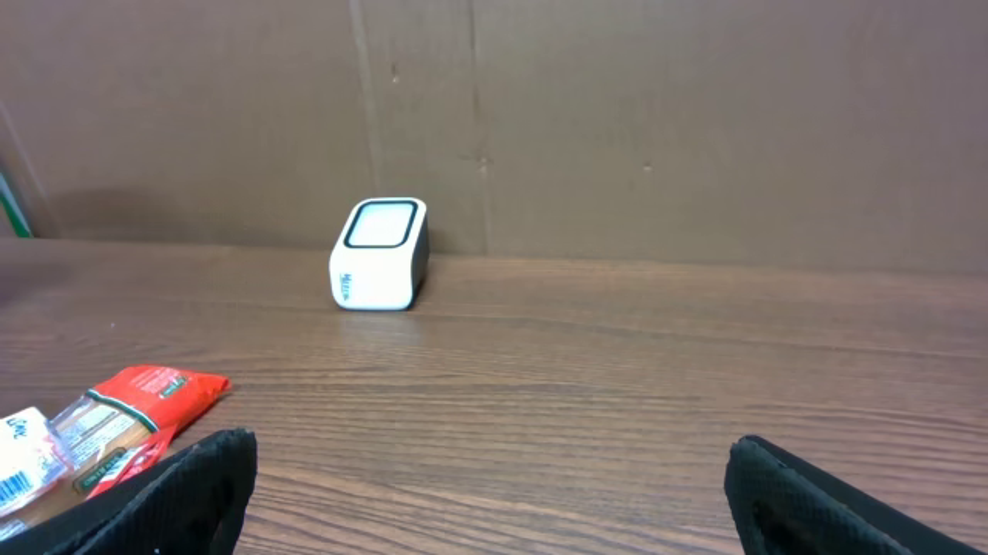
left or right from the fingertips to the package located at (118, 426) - left
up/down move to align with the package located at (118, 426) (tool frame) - down by 165 mm
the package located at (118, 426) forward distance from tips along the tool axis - 193 mm
